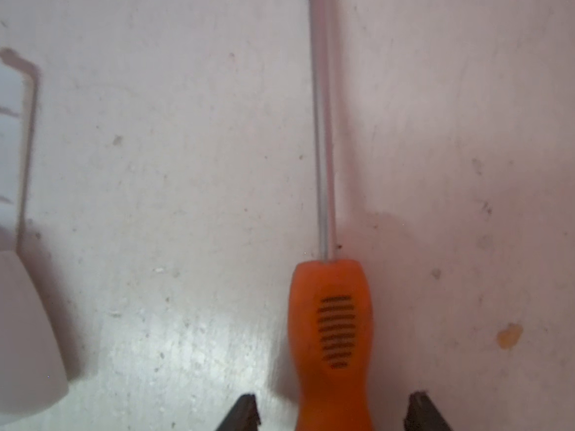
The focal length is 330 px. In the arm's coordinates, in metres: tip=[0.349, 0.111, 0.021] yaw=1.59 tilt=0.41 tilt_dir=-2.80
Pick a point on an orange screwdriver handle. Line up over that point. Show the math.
Orange screwdriver handle: pixel (332, 337)
Spot straight below the gripper: (329, 412)
Offset right in the picture ≈ 0.002 m
Offset up in the picture ≈ 0.025 m
Picture right, in the arm's axes = (cos(yaw), sin(yaw)) = (cos(1.59), sin(1.59)) = (-0.019, 1.000)
Picture up, in the arm's axes = (-sin(yaw), cos(yaw)) = (-1.000, -0.019)
Move = offset right × picture right + offset up × picture up = 0.002 × (-0.019, 1.000) + 0.025 × (-1.000, -0.019) = (-0.025, 0.002) m
New position = tip + move = (0.349, 0.111) + (-0.025, 0.002) = (0.324, 0.113) m
Length of the move = √((-0.025)² + 0.002²) = 0.025 m
Lined up before moving (within 0.02 m)? 0.025 ≥ 0.02, so no
